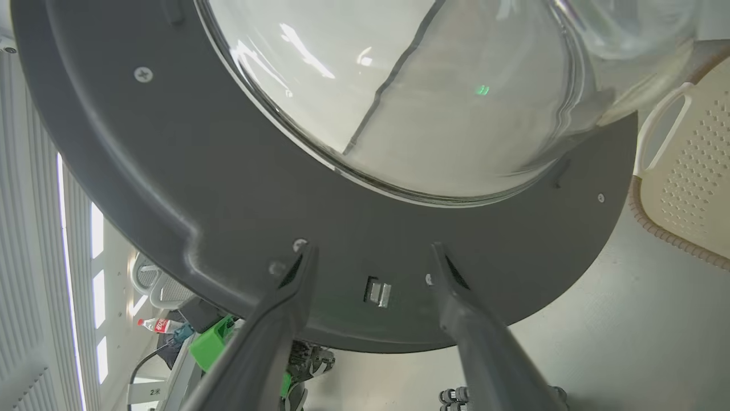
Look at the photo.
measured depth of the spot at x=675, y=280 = 37.0 cm
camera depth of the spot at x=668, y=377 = 33.6 cm
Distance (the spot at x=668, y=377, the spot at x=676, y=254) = 16.7 cm
